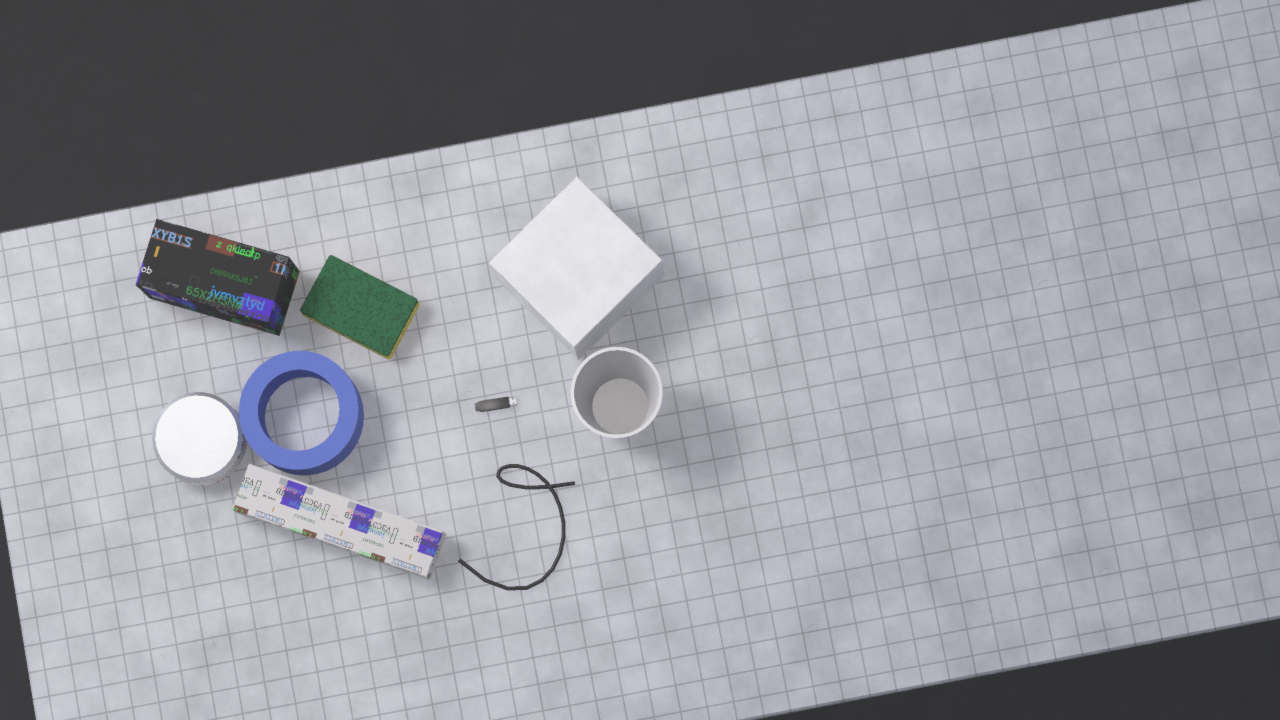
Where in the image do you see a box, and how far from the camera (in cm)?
[217, 277], 312.2 cm

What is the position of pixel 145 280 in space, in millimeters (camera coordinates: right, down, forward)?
(-458, -74, 3123)

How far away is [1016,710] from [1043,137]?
32.95 inches

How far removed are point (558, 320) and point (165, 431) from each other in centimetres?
38.4

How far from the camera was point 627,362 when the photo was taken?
122.62 inches

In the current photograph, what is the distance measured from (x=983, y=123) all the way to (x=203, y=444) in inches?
31.29

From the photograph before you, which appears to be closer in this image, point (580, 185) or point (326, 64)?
point (580, 185)

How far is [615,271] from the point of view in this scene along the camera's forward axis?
310.7 centimetres

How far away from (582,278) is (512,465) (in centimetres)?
19.4

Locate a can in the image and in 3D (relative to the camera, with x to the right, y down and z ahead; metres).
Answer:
[199,438], at (-0.410, 0.073, 3.144)

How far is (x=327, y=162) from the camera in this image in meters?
3.89

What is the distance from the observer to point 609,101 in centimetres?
389.4

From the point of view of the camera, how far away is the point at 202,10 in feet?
12.87

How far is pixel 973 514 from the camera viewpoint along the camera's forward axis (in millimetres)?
3147

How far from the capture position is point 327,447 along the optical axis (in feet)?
10.26

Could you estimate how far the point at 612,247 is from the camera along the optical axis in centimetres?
311.1

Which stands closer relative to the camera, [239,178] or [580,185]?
[580,185]

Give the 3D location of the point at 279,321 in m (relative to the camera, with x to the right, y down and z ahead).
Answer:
(-0.338, -0.036, 3.168)
